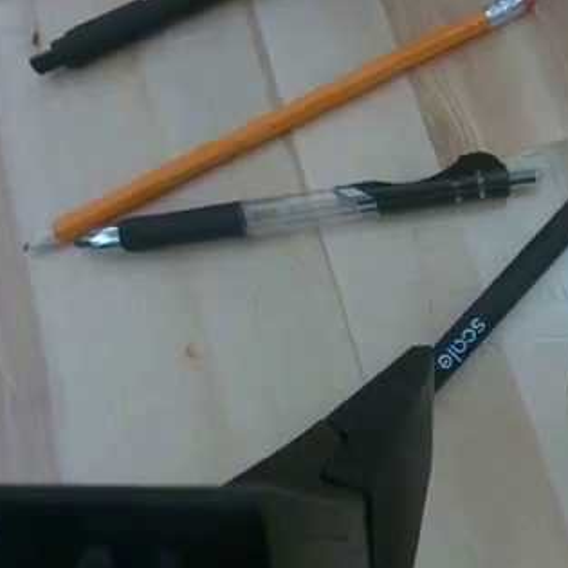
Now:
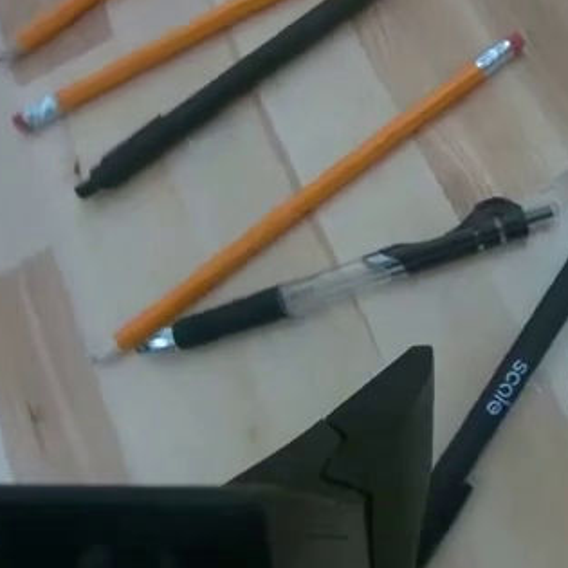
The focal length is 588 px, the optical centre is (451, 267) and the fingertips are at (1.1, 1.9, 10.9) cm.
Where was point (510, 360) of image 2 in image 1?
[468, 316]
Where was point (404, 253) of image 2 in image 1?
[379, 191]
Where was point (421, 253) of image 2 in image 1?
[396, 194]
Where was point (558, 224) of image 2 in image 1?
[539, 190]
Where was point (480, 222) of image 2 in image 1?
[462, 174]
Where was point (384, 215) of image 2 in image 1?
[364, 149]
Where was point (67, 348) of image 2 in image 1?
out of view
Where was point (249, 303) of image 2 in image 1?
[207, 215]
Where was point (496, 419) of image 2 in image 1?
[447, 372]
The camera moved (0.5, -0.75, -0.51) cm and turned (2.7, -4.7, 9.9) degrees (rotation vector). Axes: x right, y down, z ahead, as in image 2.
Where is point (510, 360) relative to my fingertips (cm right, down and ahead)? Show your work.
Same point in image 1: (468, 316)
Lens distortion: small
Without the rotation = (468, 316) rotated by (-2.7, 4.7, -9.9) degrees = (527, 336)
Parallax in y = 336 - 360 = -24 px
Pixels from centre = 336 - 267 = 69 px
Depth = (focal length × move down - pixels from centre × move ahead) / parallax = (588 × (-0.75) - 69 × (-0.51)) / (-24) = (-441 - (-35.19)) / (-24) = -405.81 / (-24) = 16.9 cm
Right of the camera = (x - centre x) × depth / focal length = (510 - 451) × 16.9 / 588 = 1.7 cm
Down from the camera = (y - centre y) × depth / focal length = (360 - 267) × 16.9 / 588 = 2.7 cm
Offset = (right, down, depth) - fingertips = (1.7, 2.7, 16.9) - (1.1, 1.9, 10.9) = (0.6, 0.8, 6.0) cm
Would the fingertips close on that exact spot? no
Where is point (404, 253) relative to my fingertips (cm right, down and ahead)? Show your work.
Same point in image 1: (379, 191)
Lens distortion: small
Without the rotation = (379, 191) rotated by (-2.7, 4.7, -9.9) degrees = (418, 229)
Parallax in y = 229 - 253 = -24 px
Pixels from centre = 229 - 267 = -38 px
Depth = (focal length × move down - pixels from centre × move ahead) / parallax = (588 × (-0.75) - (-38) × (-0.51)) / (-24) = (-441 - 19.38) / (-24) = -460.38 / (-24) = 19.2 cm
Right of the camera = (x - centre x) × depth / focal length = (404 - 451) × 19.2 / 588 = -1.5 cm
Down from the camera = (y - centre y) × depth / focal length = (253 - 267) × 19.2 / 588 = -0.5 cm
Offset = (right, down, depth) - fingertips = (-1.5, -0.5, 19.2) - (1.1, 1.9, 10.9) = (-2.6, -2.4, 8.3) cm
Would the fingertips close on that exact spot? no
